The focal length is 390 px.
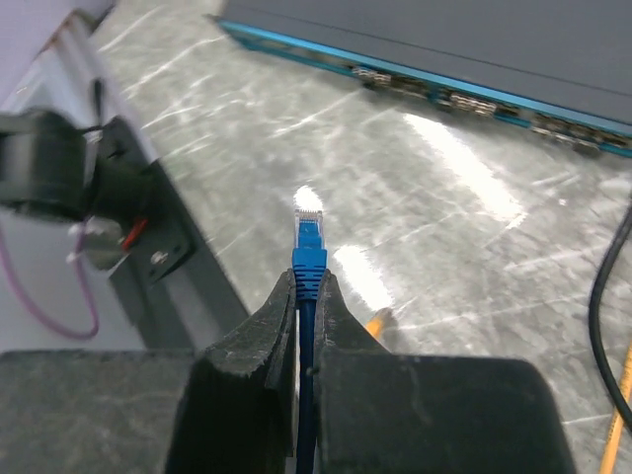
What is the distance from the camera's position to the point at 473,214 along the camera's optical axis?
291 mm

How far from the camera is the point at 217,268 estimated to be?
1.236 ft

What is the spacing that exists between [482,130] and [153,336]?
1.188 feet

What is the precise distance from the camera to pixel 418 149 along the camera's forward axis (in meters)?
0.31

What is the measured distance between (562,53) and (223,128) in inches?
11.61

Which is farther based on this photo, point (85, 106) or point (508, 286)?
point (85, 106)

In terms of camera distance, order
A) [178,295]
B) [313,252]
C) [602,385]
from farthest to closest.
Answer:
[178,295] → [602,385] → [313,252]

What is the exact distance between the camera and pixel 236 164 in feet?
1.26

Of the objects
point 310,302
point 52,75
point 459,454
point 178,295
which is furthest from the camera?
point 52,75

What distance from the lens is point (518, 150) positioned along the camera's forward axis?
283 millimetres

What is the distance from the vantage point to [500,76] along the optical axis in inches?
9.94

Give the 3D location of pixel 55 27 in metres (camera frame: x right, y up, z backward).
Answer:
(-0.363, 0.282, -0.522)

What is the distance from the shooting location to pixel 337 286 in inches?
5.08

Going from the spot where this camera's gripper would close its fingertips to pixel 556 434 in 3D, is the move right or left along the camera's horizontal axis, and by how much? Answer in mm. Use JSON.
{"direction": "right", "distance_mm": 24}

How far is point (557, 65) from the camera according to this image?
0.24 m

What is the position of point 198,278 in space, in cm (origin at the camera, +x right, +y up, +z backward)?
(-12.3, -4.3, -38.3)

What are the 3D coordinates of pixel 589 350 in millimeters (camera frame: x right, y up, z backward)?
(174, -76, -252)

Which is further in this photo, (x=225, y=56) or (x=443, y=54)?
(x=225, y=56)

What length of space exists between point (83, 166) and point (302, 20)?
221 mm

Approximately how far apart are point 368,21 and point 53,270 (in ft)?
1.50

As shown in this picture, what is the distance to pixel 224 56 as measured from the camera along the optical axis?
15.95 inches

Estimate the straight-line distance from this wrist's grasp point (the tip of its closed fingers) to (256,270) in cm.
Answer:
22.0

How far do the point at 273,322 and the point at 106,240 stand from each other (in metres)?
0.41

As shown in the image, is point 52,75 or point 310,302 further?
point 52,75

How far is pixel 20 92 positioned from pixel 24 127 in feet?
1.13

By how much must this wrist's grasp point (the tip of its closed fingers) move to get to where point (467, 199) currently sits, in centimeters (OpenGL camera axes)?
(11.4, 4.5, -14.4)

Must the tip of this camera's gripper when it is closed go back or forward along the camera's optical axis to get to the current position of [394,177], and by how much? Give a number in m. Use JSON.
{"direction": "forward", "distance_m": 0.169}
